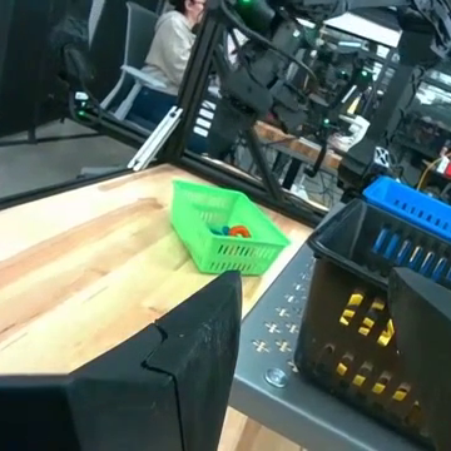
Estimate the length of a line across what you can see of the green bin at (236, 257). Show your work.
Actual span ≈ 15.4 cm
Edge pixels: (172, 223), (288, 243)
Span in pixels = sqrt((288 - 172)^2 + (243 - 223)^2) = 118 px
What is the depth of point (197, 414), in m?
0.07
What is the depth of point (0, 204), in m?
0.43
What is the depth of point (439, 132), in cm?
458.6
